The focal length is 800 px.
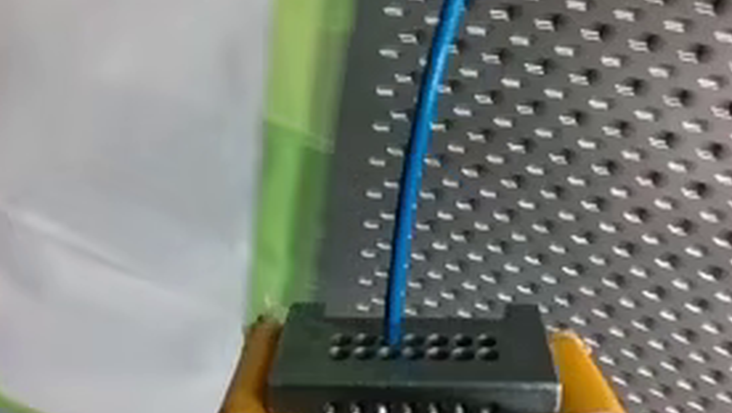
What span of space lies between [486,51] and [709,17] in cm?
9.3

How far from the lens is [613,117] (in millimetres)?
348

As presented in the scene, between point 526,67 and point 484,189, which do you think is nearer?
point 526,67

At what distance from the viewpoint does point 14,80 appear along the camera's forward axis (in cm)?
50.6

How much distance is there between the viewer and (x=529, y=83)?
356mm

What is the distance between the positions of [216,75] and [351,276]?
0.438 ft

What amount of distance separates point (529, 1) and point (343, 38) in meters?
0.091

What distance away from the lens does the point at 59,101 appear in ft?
1.633

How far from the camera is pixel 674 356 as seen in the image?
1.301ft

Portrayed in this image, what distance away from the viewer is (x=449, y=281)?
1.412 ft

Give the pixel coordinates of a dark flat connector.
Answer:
(415, 358)

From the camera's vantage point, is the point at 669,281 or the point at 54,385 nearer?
the point at 669,281

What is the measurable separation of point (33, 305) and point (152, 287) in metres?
0.148

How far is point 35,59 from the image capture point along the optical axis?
19.14 inches

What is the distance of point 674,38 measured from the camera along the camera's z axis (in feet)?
1.054

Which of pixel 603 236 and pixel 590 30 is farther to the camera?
pixel 603 236

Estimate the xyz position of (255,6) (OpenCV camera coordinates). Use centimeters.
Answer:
(-5.3, -9.7, 39.5)

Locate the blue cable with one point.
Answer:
(417, 152)

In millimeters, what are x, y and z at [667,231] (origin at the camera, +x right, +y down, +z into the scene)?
(140, 12, 365)
